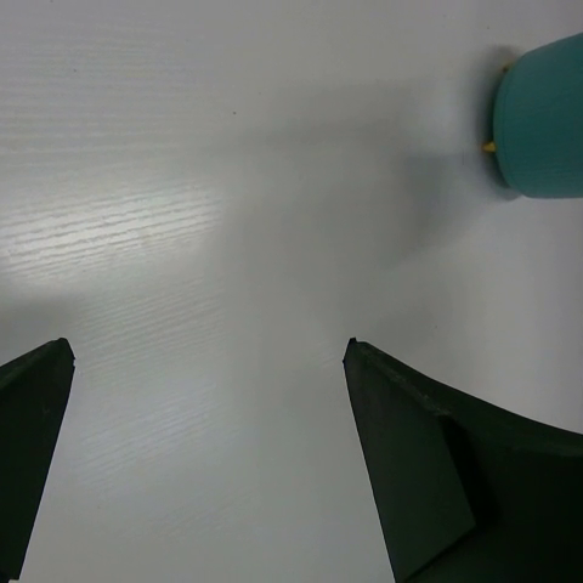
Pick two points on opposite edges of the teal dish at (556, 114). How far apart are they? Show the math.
Real size ≈ 13.7 cm
Edge pixels: (552, 43), (552, 197)
Size in the image = 197 − 43 = 154 px
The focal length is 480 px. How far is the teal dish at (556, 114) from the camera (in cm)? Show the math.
Depth = focal length × real size ÷ size in the image = 480 × 13.7 ÷ 154 = 42.7 cm
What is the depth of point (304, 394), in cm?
36.2
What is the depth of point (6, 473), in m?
0.105
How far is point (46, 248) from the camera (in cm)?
25.0
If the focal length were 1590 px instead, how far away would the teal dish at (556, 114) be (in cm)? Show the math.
Depth = focal length × real size ÷ size in the image = 1590 × 13.7 ÷ 154 = 141.4 cm
